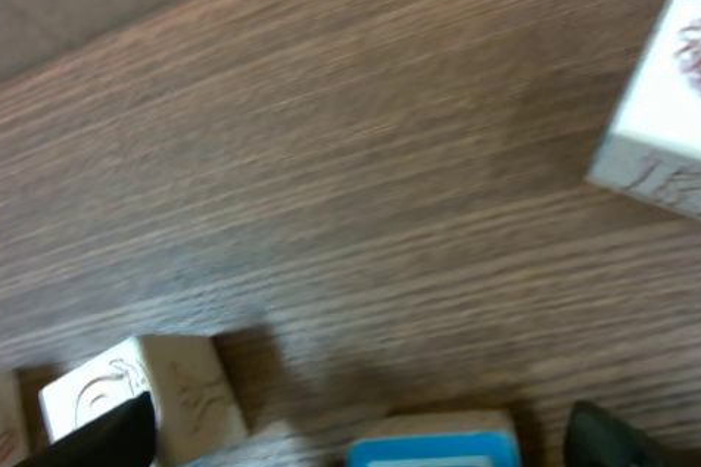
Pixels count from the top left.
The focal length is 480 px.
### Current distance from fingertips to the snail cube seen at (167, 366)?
4.7 cm

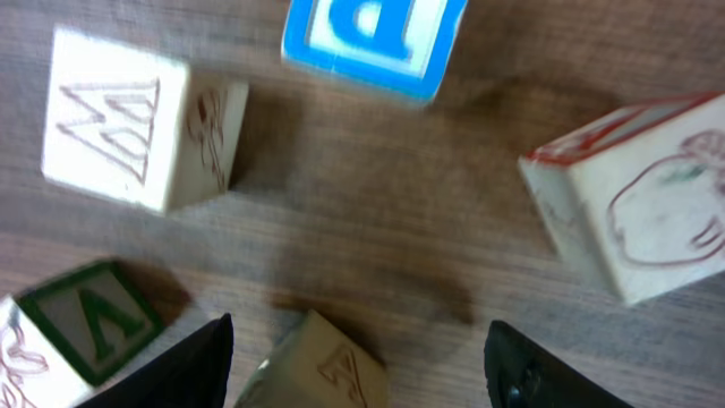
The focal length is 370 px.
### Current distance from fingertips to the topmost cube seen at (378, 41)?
7.0 cm

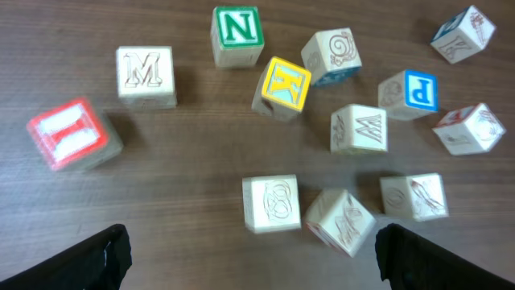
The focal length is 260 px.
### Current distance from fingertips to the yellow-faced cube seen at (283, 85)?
10.8 cm

